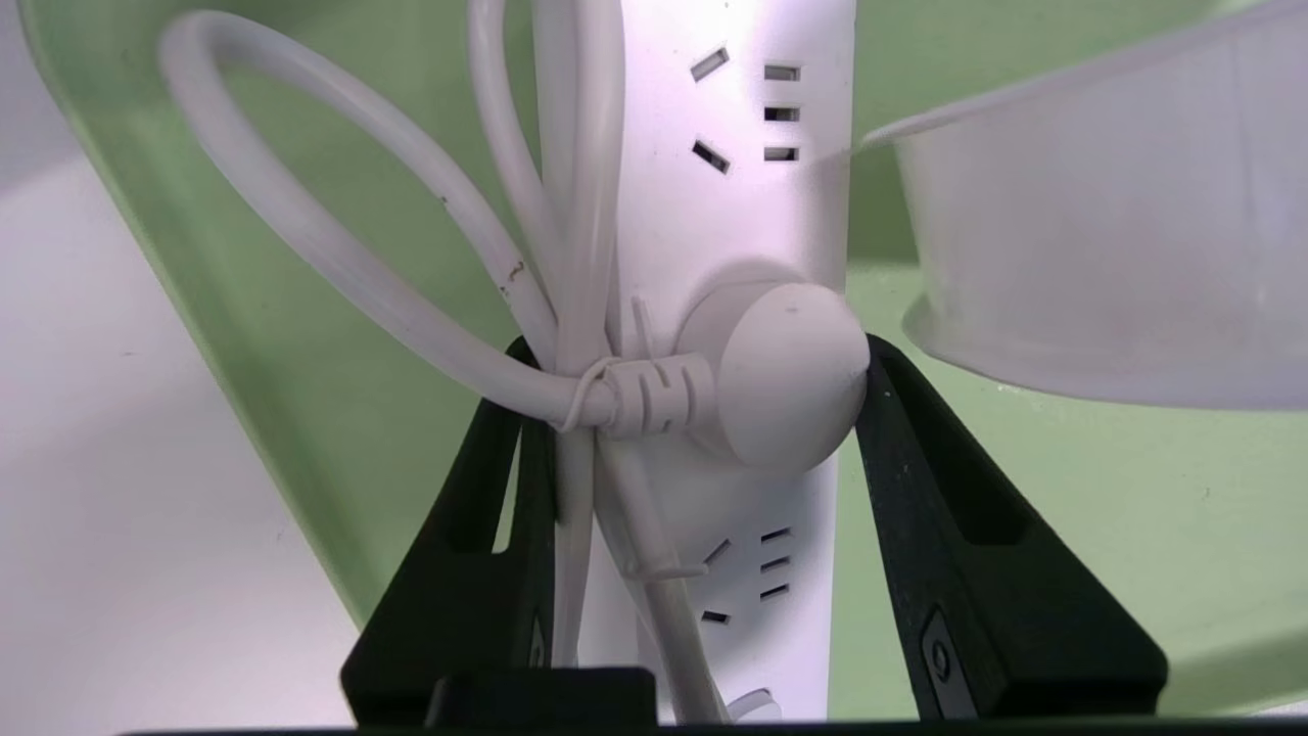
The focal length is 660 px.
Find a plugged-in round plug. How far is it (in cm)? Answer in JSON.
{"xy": [774, 330], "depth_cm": 10.9}
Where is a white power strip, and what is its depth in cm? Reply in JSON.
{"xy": [733, 197], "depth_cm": 11.6}
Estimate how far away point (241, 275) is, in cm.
15.9
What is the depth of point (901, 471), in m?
0.10
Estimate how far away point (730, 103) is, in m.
0.11
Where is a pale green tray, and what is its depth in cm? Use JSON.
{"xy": [1165, 489], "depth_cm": 15.5}
